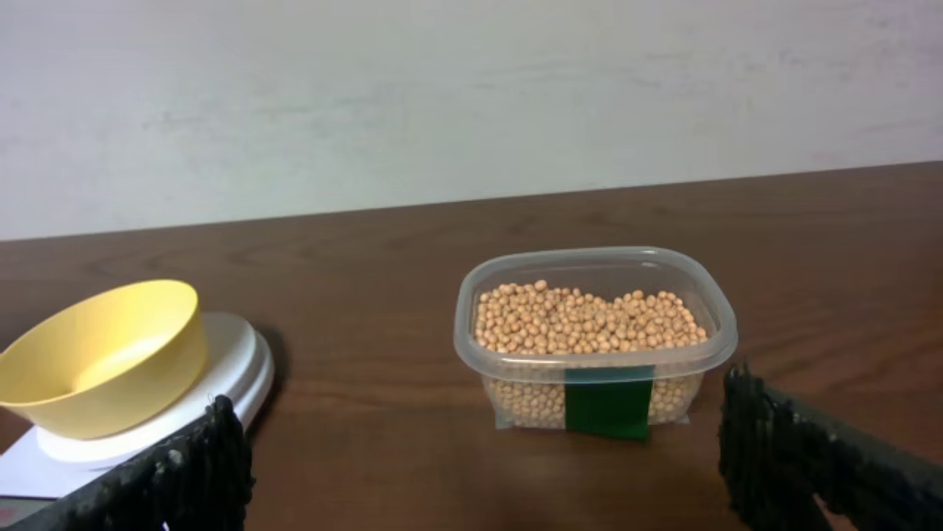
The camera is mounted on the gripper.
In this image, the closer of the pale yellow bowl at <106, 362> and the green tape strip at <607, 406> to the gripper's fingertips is the green tape strip.
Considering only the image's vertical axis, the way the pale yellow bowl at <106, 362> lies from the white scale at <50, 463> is up.
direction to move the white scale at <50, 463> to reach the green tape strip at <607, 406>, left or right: right
